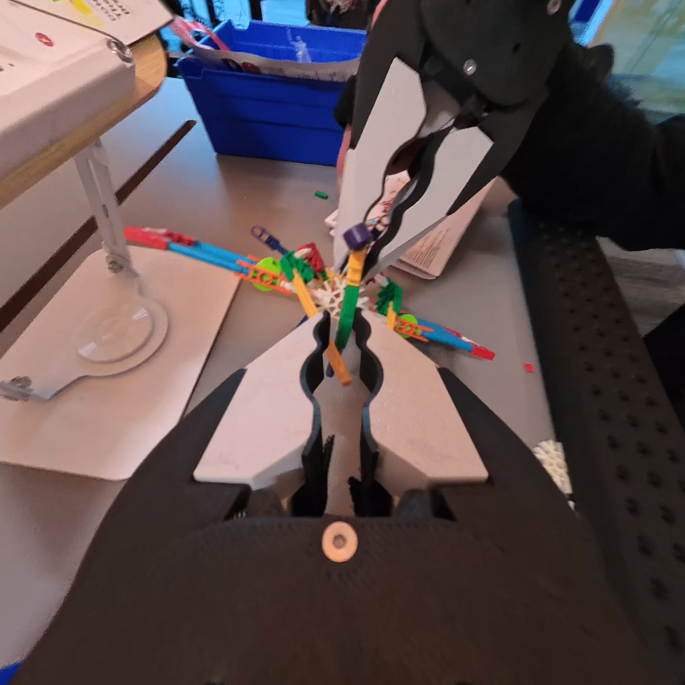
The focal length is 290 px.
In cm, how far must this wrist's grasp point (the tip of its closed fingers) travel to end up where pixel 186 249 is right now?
10.0

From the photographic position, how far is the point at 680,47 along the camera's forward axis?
2.622 metres

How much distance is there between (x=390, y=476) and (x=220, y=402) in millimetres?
50

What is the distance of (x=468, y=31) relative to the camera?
128mm

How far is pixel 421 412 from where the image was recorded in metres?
0.079

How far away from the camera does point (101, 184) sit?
0.212m

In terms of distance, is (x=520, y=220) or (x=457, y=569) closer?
(x=457, y=569)

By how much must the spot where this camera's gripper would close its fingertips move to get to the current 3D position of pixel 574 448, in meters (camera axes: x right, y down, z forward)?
(0.180, 0.098, 0.071)

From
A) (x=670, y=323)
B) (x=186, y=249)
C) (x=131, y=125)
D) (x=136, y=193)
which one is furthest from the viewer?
(x=131, y=125)

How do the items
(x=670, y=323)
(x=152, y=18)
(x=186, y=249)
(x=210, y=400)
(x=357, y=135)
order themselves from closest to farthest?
(x=210, y=400)
(x=357, y=135)
(x=186, y=249)
(x=152, y=18)
(x=670, y=323)

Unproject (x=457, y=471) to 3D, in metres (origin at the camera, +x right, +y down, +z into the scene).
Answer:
(0.026, 0.029, 0.064)

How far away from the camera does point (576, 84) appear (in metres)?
0.244

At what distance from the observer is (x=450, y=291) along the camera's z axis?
1.047ft

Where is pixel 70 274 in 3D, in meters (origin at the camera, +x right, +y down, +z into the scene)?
(-0.287, -0.072, 0.304)

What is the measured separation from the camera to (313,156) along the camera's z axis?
16.74 inches

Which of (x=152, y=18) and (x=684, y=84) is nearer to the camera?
(x=152, y=18)

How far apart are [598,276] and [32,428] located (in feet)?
1.779

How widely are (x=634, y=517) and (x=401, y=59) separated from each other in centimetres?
30.5

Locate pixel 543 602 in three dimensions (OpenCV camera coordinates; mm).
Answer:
(30, 38, 43)

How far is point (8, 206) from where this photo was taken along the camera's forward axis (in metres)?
0.352

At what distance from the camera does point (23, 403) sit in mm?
229

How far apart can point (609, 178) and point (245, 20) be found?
12.786 ft

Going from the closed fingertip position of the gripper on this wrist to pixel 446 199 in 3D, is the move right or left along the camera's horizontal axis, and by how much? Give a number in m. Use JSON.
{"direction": "right", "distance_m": 0.058}

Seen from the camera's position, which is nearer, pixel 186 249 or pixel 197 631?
pixel 197 631

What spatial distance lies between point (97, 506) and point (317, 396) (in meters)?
0.170

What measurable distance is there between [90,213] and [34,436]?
0.912 ft

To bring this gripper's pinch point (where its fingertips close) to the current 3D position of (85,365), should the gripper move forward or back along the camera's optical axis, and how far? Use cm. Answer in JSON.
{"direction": "forward", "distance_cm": 9.2}
